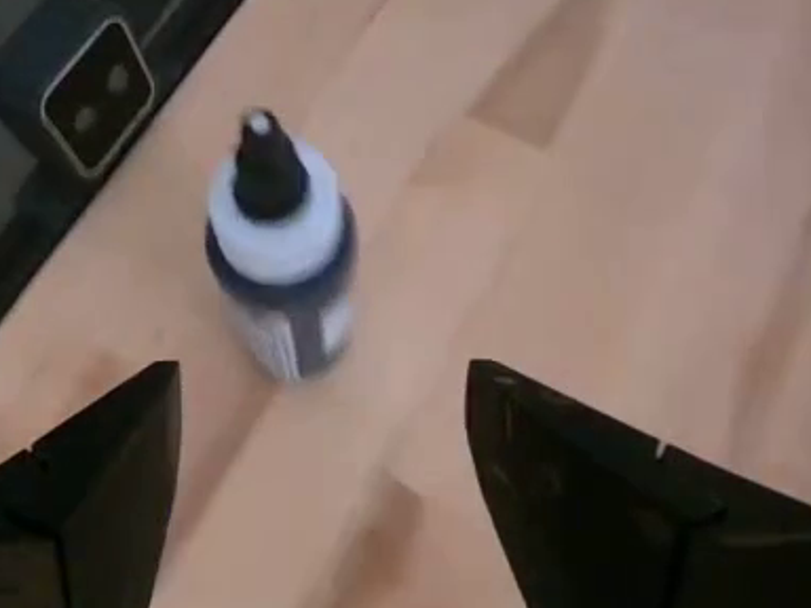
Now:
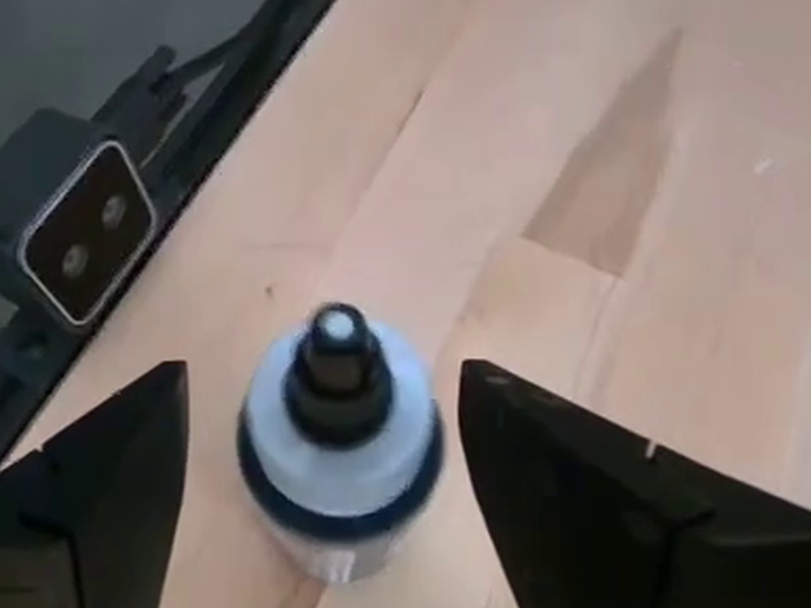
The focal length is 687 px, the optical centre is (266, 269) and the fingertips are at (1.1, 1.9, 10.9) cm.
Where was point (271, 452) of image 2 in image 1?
[223, 228]
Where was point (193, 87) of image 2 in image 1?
out of view
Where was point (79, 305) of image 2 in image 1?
[89, 158]
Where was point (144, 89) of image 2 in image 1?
out of view
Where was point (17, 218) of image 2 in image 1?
[38, 79]
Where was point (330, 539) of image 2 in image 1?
[269, 302]
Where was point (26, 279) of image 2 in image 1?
[45, 133]
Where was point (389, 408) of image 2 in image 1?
[307, 189]
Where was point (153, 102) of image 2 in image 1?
out of view
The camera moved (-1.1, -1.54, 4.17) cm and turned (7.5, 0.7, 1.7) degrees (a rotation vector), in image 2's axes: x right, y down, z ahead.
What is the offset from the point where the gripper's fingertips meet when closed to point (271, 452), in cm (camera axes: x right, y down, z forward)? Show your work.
Same point in image 1: (223, 228)
Lens distortion: small
Corrected for the turn = (223, 228) rotated by (-7.5, -0.7, -1.7) degrees = (215, 319)
Disparity in y = 319 - 452 = -133 px
Pixels from centre = 319 - 269 = 50 px
Depth = (focal length * move down - pixels from centre * move ahead) / disparity = (687 * (-1.54) - 50 * 4.17) / (-133) = (-1057.98 - 208.5) / (-133) = -1266.48 / (-133) = 9.5 cm
Right of the camera = (x - centre x) * depth / focal length = (271 - 266) * 9.5 / 687 = 0.1 cm
Down from the camera = (y - centre y) * depth / focal length = (452 - 269) * 9.5 / 687 = 2.5 cm
Offset = (right, down, depth) - fingertips = (0.1, 2.5, 9.5) - (1.1, 1.9, 10.9) = (-1.0, 0.6, -1.4) cm
Between the fingers? yes
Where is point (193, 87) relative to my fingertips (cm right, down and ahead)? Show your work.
Same point in image 1: out of view, so can't triangulate
Depth ~ 25.0 cm
Right of the camera = (x - centre x) * depth / focal length = (193 - 266) * 25.0 / 687 = -2.7 cm
Down from the camera = (y - centre y) * depth / focal length = (87 - 269) * 25.0 / 687 = -6.6 cm
Offset = (right, down, depth) - fingertips = (-2.7, -6.6, 25.0) - (1.1, 1.9, 10.9) = (-3.8, -8.5, 14.1) cm
Between the fingers? no
